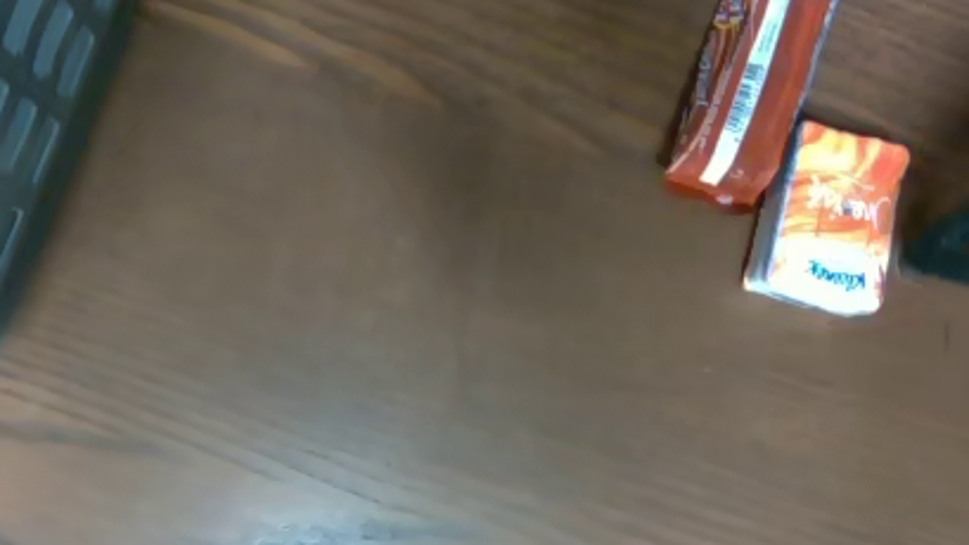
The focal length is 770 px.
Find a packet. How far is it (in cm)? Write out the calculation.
Location: (823, 249)
Edge pixels: (809, 304), (852, 134)
Span in the image = √((852 − 809)² + (304 − 134)²) = 175 px
Actual span ≈ 7.5 cm
Depth = focal length × actual span / span in the image = 770 × 7.5 / 175 = 33.0 cm
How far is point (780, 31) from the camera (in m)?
0.325
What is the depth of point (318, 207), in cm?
34.6
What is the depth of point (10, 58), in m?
0.241
